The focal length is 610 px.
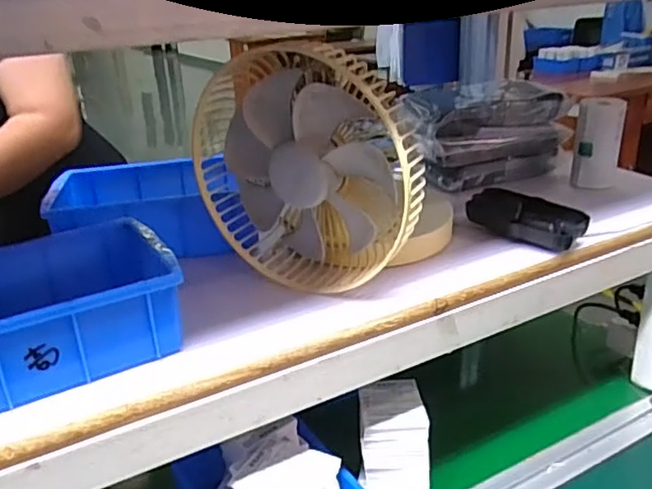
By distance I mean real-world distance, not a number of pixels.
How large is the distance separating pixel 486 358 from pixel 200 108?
2.308ft

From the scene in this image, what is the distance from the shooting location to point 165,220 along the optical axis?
1.842 ft

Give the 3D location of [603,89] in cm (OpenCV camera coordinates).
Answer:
(117.1, -65.6, 258.1)

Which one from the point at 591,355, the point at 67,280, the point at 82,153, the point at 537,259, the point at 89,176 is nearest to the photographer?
the point at 67,280

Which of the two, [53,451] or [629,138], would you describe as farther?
[629,138]

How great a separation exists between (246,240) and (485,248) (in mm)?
227

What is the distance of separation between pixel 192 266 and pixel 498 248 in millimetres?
284

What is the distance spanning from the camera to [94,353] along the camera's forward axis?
40.0 cm

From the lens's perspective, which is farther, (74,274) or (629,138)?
(629,138)

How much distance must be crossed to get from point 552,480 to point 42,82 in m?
0.785

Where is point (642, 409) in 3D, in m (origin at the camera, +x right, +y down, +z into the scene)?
(0.362, 0.189, 0.699)

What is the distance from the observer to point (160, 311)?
1.366 ft

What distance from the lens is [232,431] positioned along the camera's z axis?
1.414 feet

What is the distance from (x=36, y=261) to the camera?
1.555ft

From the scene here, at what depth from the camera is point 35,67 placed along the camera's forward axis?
0.814m

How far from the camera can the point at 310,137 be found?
45.9 cm

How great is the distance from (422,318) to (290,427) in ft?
0.509

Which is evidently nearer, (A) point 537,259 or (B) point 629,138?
(A) point 537,259

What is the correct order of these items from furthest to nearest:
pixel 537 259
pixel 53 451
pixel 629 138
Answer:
pixel 629 138 → pixel 537 259 → pixel 53 451

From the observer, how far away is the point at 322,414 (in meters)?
0.714

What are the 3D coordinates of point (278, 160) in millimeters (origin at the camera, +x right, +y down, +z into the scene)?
(-37, -66, 479)

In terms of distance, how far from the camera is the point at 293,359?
43.6cm

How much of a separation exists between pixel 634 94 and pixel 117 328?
2.548m
